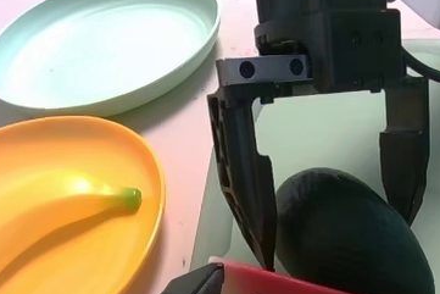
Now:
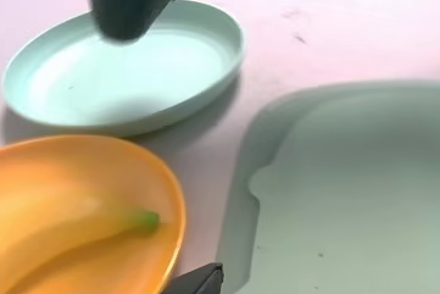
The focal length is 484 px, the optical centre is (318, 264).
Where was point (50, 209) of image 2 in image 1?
[35, 191]
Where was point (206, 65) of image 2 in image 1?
[185, 36]
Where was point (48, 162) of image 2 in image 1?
[31, 145]
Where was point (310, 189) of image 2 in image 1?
[288, 157]
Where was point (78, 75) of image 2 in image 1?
[59, 55]
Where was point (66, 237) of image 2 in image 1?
[51, 217]
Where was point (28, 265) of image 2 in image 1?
[17, 246]
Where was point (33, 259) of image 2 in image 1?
[21, 240]
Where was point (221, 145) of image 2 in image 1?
[201, 118]
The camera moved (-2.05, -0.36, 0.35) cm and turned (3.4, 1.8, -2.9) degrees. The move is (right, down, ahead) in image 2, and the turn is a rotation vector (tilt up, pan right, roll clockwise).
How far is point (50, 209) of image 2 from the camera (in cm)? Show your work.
Same point in image 1: (35, 191)
Lens distortion: small
With the camera's turn undone = (35, 191) rotated by (-3.4, -1.8, 2.9) degrees = (20, 204)
Disparity in x = 20 - 50 = -30 px
Pixels from centre = 20 - 318 = -298 px
Depth = (focal length * move right - pixels from centre * move ahead) / disparity = (484 * (-2.05) - (-298) * 0.35) / (-30) = (-992.2 - (-104.3)) / (-30) = -887.9 / (-30) = 29.6 cm
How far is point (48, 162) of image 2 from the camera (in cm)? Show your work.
Same point in image 1: (31, 145)
Lens distortion: small
With the camera's turn undone = (31, 145) rotated by (-3.4, -1.8, 2.9) degrees = (20, 158)
Disparity in x = 20 - 48 = -28 px
Pixels from centre = 20 - 318 = -298 px
Depth = (focal length * move right - pixels from centre * move ahead) / disparity = (484 * (-2.05) - (-298) * 0.35) / (-28) = (-992.2 - (-104.3)) / (-28) = -887.9 / (-28) = 31.7 cm
